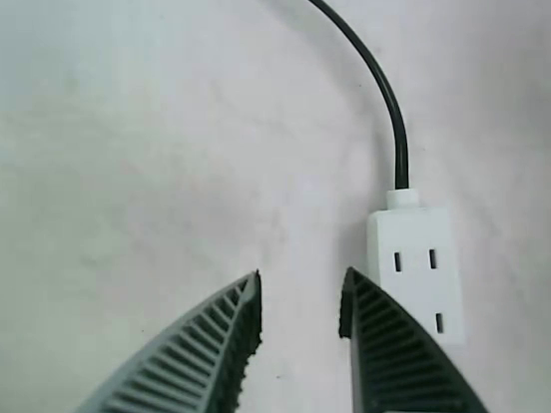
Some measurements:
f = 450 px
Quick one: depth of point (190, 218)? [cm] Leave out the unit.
18.2
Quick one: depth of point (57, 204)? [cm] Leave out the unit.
18.9
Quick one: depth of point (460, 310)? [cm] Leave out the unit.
15.0
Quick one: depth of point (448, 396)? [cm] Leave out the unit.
8.0
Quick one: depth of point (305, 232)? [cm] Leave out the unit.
17.6
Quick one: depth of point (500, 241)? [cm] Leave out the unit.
16.7
